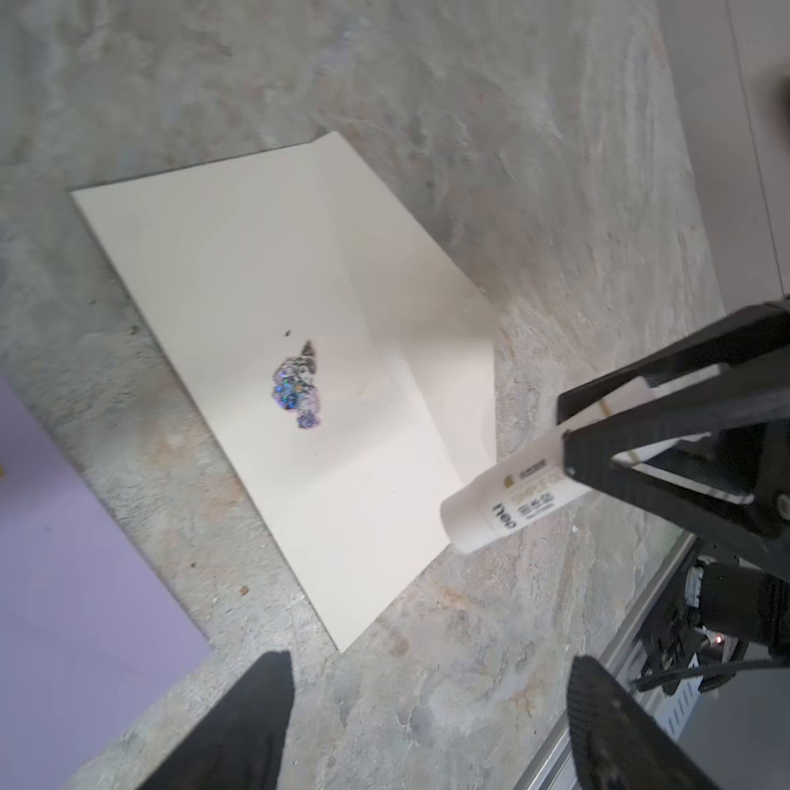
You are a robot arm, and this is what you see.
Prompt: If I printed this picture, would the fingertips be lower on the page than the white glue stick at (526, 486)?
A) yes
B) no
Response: A) yes

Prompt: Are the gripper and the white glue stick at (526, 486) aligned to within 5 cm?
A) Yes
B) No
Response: A) Yes

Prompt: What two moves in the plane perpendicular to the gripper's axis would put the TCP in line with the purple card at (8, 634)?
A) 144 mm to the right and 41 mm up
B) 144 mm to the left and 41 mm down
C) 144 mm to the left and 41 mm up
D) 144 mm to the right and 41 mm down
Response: B) 144 mm to the left and 41 mm down

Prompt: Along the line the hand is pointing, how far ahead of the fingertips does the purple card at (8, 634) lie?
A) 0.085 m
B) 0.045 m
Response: B) 0.045 m

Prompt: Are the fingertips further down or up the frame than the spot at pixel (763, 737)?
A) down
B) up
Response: B) up

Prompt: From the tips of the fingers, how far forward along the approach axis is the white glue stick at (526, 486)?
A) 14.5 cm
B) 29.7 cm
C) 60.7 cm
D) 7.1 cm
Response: D) 7.1 cm

